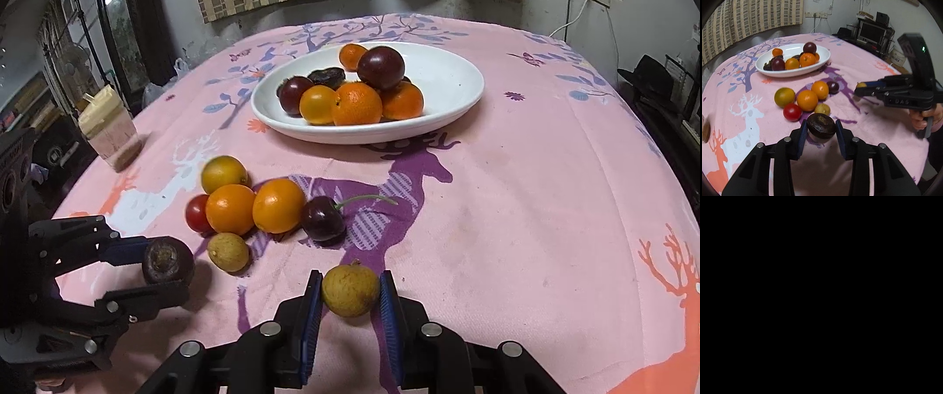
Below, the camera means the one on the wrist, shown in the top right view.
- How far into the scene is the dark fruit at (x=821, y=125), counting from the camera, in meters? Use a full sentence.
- The distance between the lens and the dark fruit at (x=821, y=125) is 0.104 m.
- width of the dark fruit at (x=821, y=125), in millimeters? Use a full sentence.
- The physical width of the dark fruit at (x=821, y=125) comes out to 34 mm.
